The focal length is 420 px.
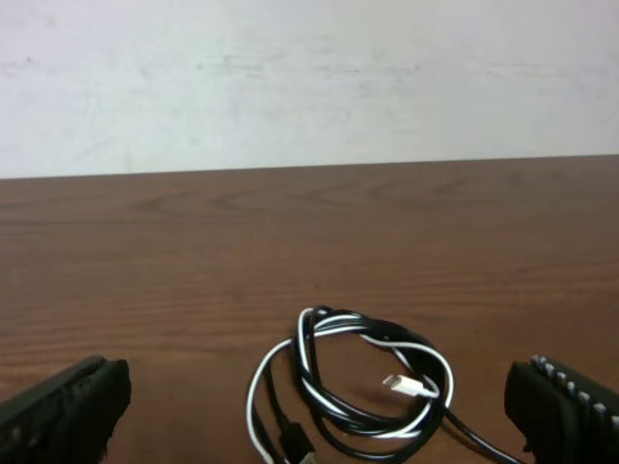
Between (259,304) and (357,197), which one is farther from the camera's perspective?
(357,197)

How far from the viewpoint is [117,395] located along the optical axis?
0.089m

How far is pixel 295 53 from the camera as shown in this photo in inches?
20.95

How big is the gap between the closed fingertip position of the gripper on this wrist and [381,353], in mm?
241

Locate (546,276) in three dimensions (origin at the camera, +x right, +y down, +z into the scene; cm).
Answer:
(24.4, 4.6, 42.3)

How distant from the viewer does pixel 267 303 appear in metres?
0.365

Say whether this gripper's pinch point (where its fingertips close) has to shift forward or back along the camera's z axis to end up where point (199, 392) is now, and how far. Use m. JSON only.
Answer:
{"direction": "forward", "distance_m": 0.190}

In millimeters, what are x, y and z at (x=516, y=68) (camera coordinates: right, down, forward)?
(315, -248, 625)

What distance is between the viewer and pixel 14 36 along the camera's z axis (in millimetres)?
452

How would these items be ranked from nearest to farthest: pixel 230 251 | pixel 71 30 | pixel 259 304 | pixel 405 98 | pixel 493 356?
pixel 493 356, pixel 259 304, pixel 230 251, pixel 71 30, pixel 405 98

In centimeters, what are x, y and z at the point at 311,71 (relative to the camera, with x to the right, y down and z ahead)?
(0.3, -21.0, 54.9)

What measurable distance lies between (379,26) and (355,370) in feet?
1.457

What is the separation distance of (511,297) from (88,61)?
1.701 ft

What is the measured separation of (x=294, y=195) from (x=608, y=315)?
1.179ft

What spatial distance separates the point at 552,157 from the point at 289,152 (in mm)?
481

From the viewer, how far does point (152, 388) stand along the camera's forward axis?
0.938 feet

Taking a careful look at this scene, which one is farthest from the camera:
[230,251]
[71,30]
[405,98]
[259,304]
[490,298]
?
[405,98]

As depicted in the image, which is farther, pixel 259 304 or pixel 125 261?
pixel 125 261

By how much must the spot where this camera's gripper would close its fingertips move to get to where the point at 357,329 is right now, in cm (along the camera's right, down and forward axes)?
(3.7, 4.3, 23.5)

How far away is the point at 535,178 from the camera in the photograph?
0.645 m

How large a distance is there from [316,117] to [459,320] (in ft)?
1.129

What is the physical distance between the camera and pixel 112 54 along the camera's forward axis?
1.583ft

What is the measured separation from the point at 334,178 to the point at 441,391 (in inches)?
14.43

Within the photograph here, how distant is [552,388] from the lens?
7.6 centimetres

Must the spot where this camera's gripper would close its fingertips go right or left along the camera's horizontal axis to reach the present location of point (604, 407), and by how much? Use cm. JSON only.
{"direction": "right", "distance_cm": 4.7}

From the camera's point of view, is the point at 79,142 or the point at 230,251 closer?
the point at 230,251

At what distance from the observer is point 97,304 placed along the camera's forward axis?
13.85 inches
